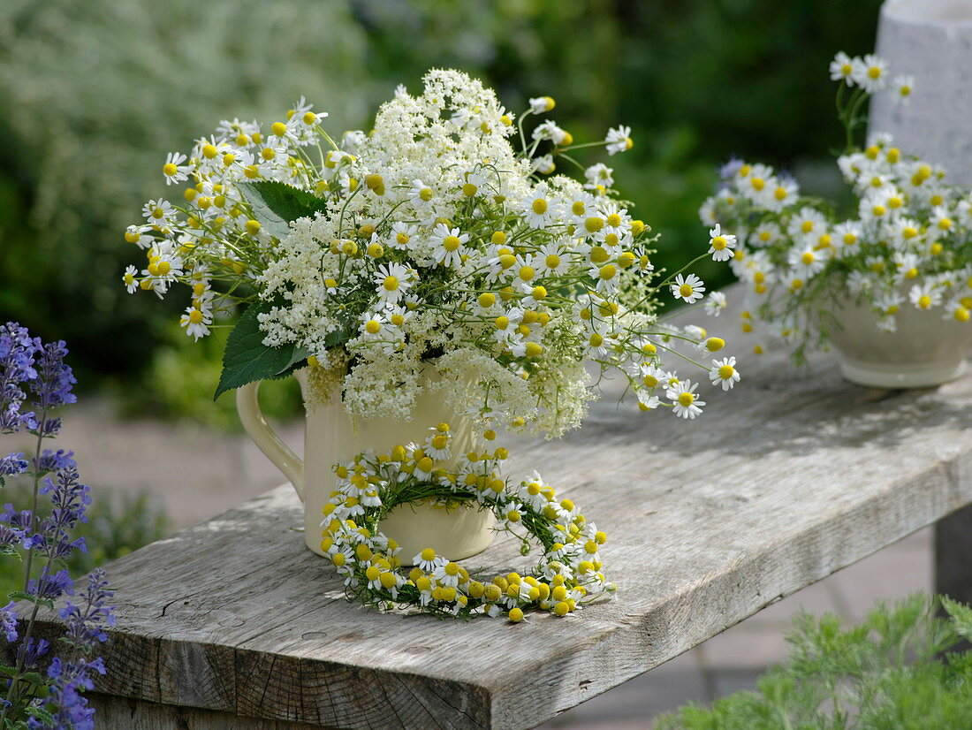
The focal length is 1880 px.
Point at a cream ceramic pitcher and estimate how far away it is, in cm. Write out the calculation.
Pixel: (355, 440)
Edges: (236, 406), (491, 529)
Apparent size = √((491 − 236)² + (529 − 406)²) = 283 px
True size ≈ 16.1 cm
Distance from the camera = focal length × true size / apparent size = 1880 × 16.1 / 283 = 107.0 cm
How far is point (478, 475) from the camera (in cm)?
105.0
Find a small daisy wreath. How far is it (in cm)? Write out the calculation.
Pixel: (437, 572)
Edges: (323, 507), (598, 563)
Apparent size = √((598 − 323)² + (563 − 507)²) = 281 px
True size ≈ 15.5 cm
Distance from the camera = focal length × true size / apparent size = 1880 × 15.5 / 281 = 103.7 cm
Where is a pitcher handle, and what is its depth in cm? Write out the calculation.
Pixel: (269, 437)
Edges: (237, 388), (303, 497)
Apparent size = √((303 − 237)² + (497 − 388)²) = 127 px
True size ≈ 7.6 cm
Distance from the camera = focal length × true size / apparent size = 1880 × 7.6 / 127 = 112.5 cm
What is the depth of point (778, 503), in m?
1.171
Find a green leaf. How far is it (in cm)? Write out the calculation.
Pixel: (254, 353)
Edges: (213, 397), (292, 344)
Apparent size = √((292 − 213)² + (397 − 344)²) = 95 px
True size ≈ 5.1 cm
Distance from the camera = focal length × true size / apparent size = 1880 × 5.1 / 95 = 100.9 cm
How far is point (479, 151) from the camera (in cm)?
101.8
